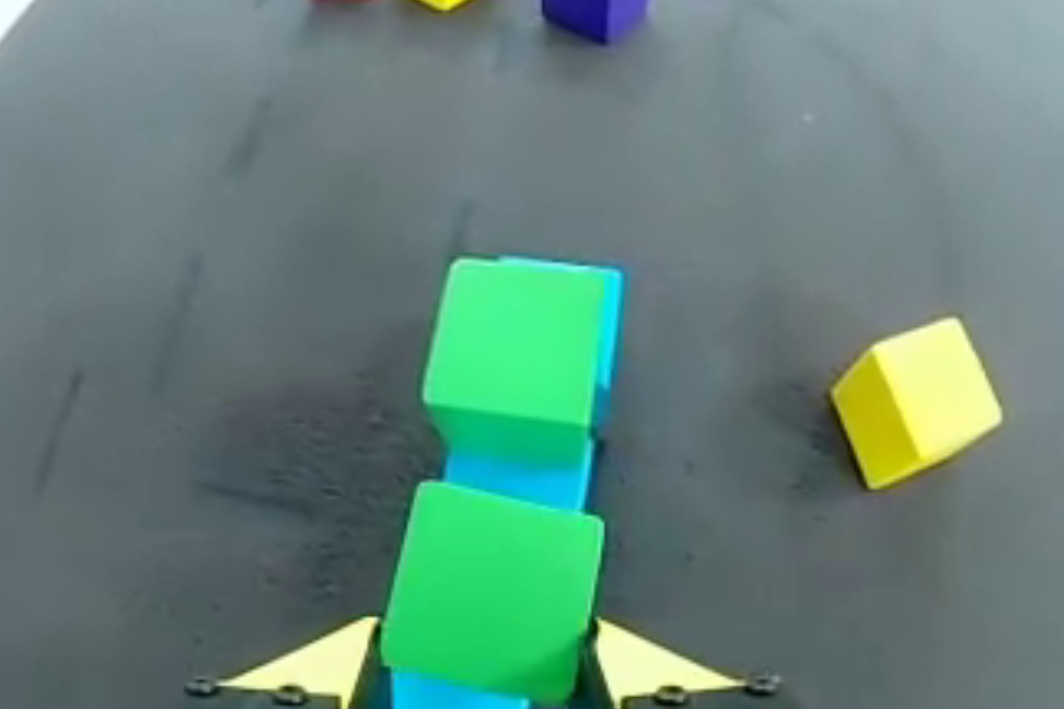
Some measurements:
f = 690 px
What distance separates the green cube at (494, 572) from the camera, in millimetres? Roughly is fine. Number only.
104
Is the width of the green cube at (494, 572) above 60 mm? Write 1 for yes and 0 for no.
0
